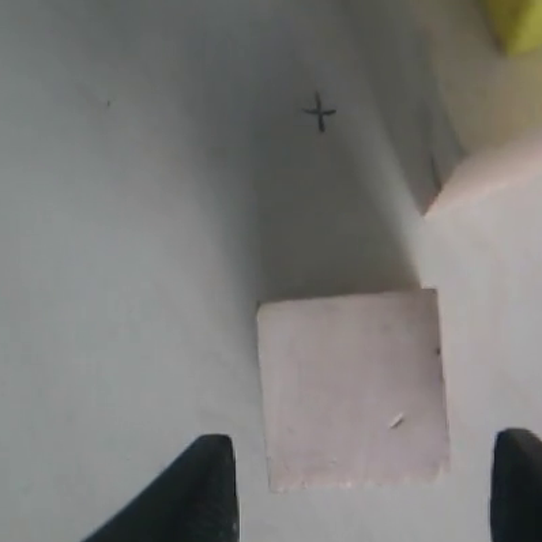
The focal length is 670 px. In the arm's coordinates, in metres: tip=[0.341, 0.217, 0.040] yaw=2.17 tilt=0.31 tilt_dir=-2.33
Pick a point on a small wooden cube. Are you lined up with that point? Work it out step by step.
Small wooden cube: at (354, 390)
Going straight down, the gripper lands at: (368, 450)
Gap right in the picture ~ -0.004 m
Gap up in the picture ~ 0.012 m
Picture right, in the arm's axes = (cos(yaw), sin(yaw)) = (cos(2.17), sin(2.17)) = (-0.564, 0.826)
Picture up, in the arm's axes = (-sin(yaw), cos(yaw)) = (-0.826, -0.564)
Move = gap right * picture right + gap up * picture up = -0.004 * (-0.564, 0.826) + 0.012 * (-0.826, -0.564) = (-0.008, -0.010) m
New position = tip + move = (0.341, 0.217) + (-0.008, -0.010) = (0.333, 0.207) m
Length of the move = sqrt((-0.008)**2 + (-0.010)**2) = 0.013 m
Lined up (within 0.02 m)? 0.013 < 0.02, so yes
